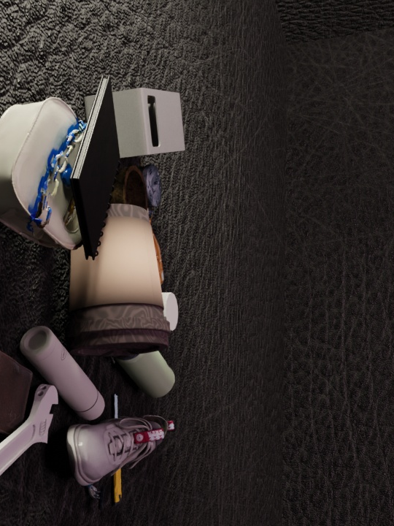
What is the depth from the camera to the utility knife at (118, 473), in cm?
125.2
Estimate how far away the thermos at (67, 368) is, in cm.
104.0
